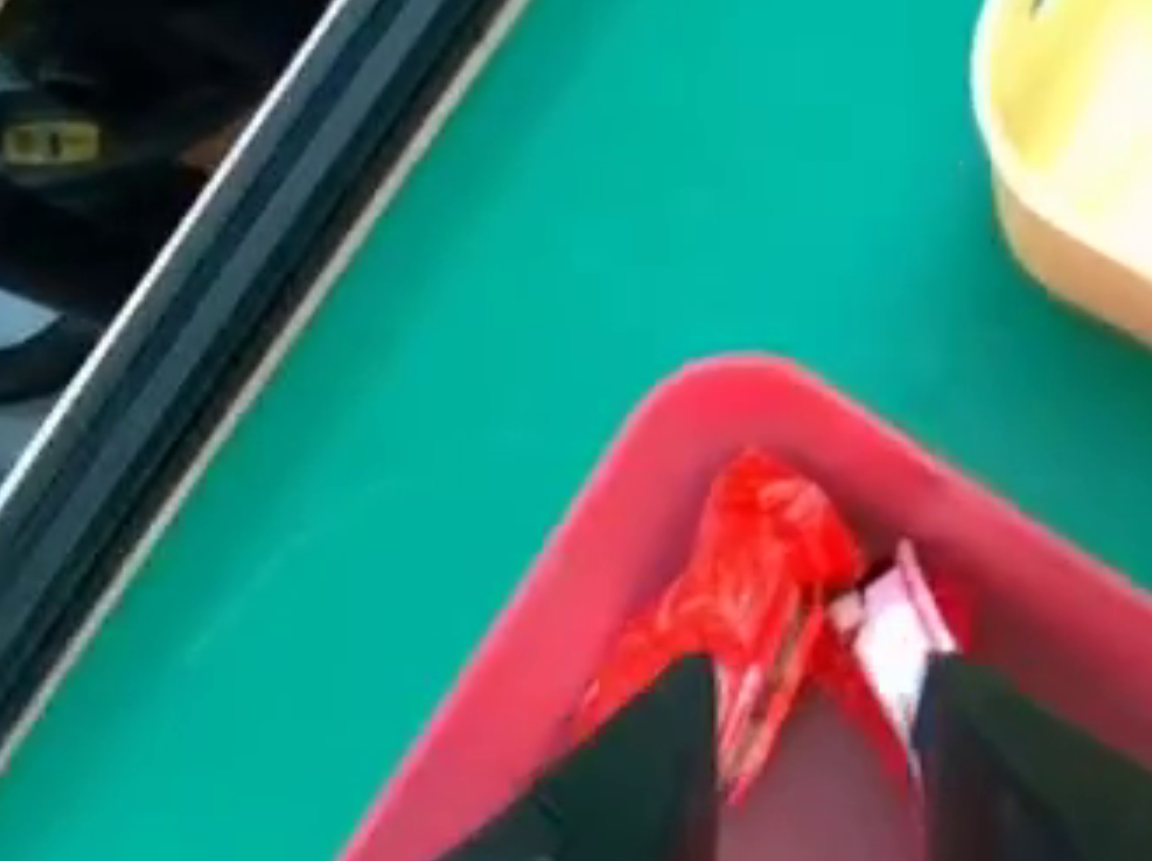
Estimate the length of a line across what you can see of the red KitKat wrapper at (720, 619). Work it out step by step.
Physical size ≈ 3.0 cm
Endpoints: (671, 589), (808, 673)
Size in pixels = √((808 − 671)² + (673 − 589)²) = 161 px
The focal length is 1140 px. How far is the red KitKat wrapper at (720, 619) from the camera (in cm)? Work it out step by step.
Depth = focal length × physical size ÷ size in pixels = 1140 × 3.0 ÷ 161 = 21.2 cm
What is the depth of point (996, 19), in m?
0.173
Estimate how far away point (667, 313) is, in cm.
24.1
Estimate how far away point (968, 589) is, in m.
0.208
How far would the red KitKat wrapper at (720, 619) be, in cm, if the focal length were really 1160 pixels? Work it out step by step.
Depth = focal length × physical size ÷ size in pixels = 1160 × 3.0 ÷ 161 = 21.6 cm
